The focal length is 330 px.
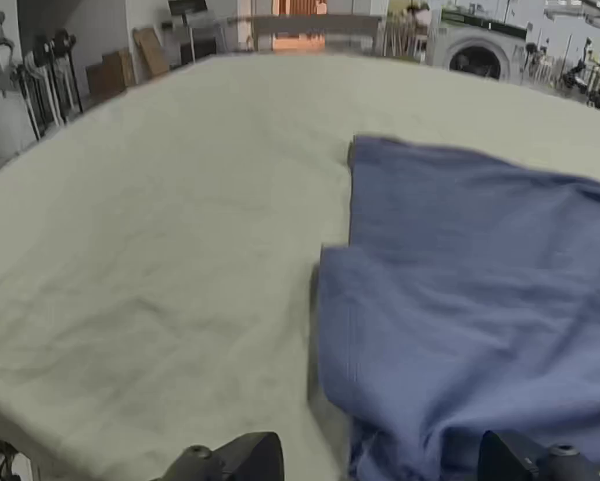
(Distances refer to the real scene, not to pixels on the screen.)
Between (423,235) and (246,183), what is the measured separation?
16.2cm

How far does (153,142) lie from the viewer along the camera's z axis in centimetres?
41.0

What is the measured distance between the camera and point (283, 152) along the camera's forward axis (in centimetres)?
34.7

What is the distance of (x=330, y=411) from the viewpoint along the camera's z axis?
140 millimetres

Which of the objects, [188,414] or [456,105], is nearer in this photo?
[188,414]

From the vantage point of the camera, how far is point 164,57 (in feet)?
15.946

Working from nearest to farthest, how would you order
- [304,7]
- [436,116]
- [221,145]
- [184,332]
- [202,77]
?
[184,332]
[221,145]
[436,116]
[202,77]
[304,7]

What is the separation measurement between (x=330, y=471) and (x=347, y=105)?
48.4cm

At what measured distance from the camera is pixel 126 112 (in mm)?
569

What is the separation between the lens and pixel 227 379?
152mm

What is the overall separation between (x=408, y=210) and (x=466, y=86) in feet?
2.145

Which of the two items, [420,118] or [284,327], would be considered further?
[420,118]

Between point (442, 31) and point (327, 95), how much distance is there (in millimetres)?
1789

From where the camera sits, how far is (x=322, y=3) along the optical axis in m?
5.740

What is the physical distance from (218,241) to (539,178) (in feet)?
1.056

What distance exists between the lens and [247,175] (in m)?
0.310

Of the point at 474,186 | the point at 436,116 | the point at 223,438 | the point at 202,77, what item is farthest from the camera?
the point at 202,77

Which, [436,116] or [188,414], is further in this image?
[436,116]

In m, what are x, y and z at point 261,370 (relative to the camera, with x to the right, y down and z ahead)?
(-0.021, 0.063, 0.155)

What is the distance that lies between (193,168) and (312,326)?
0.759ft

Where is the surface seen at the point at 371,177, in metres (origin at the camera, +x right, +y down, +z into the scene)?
(0.063, -0.058, 0.293)

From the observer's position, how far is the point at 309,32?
178.2cm

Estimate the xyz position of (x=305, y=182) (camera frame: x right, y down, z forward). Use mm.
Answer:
(4, -51, 293)
